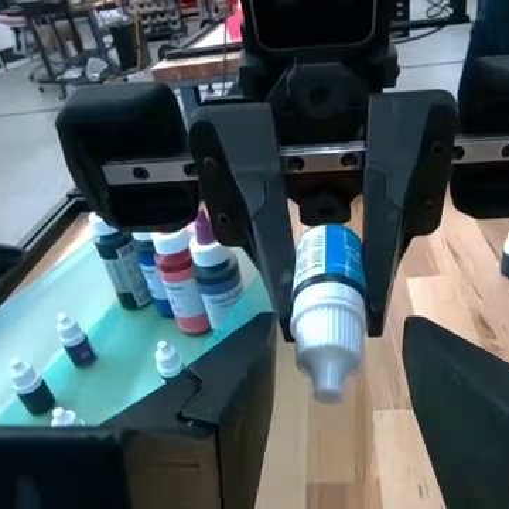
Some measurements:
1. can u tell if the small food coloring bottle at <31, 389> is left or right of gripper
Left
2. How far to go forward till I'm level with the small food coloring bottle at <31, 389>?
176 mm
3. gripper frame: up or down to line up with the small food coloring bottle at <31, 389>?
Down
